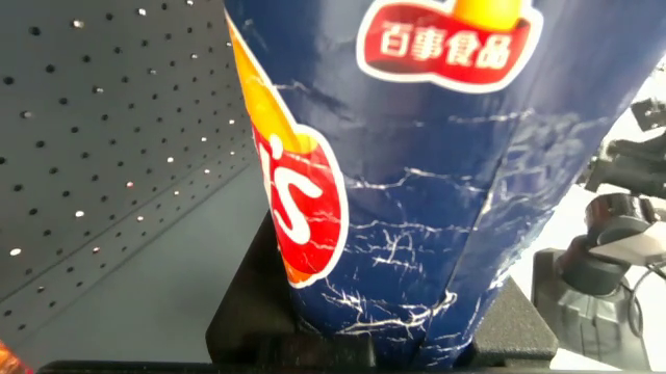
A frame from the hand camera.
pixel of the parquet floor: not in the image
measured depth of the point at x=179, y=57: 30.4 cm
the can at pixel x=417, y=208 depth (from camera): 4.9 cm
